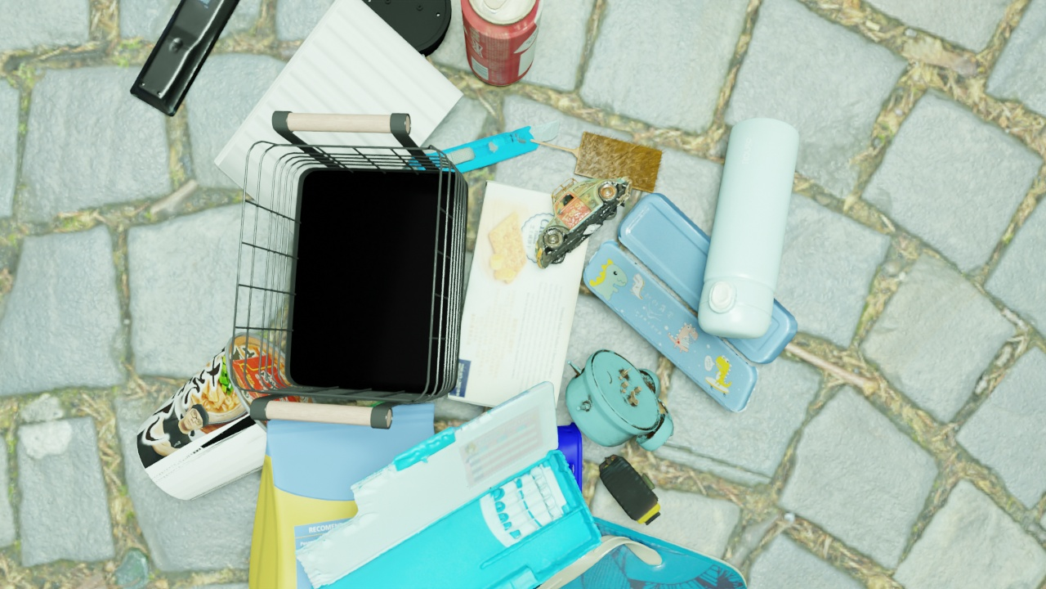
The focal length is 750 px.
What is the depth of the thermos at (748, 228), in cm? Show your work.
Opposite edges: (767, 118), (731, 338)
Actual size across the line of sight ≈ 20.8 cm
Size in the image = √((767 - 731)² + (338 - 118)²) = 223 px
Depth = focal length × actual size / size in the image = 750 × 20.8 / 223 = 70.0 cm
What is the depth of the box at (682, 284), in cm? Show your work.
Opposite edges: (619, 225), (773, 360)
Actual size across the line of sight ≈ 19.9 cm
Size in the image = √((773 - 619)² + (360 - 225)²) = 205 px
Depth = focal length × actual size / size in the image = 750 × 19.9 / 205 = 72.8 cm
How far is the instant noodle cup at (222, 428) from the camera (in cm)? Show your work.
Opposite edges: (153, 482), (283, 359)
Actual size across the line of sight ≈ 16.3 cm
Size in the image = √((283 - 153)² + (482 - 359)²) = 179 px
Depth = focal length × actual size / size in the image = 750 × 16.3 / 179 = 68.3 cm
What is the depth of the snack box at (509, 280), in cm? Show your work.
Opposite edges: (537, 191), (497, 405)
Actual size across the line of sight ≈ 20.8 cm
Size in the image = √((537 - 497)² + (405 - 191)²) = 218 px
Depth = focal length × actual size / size in the image = 750 × 20.8 / 218 = 71.6 cm
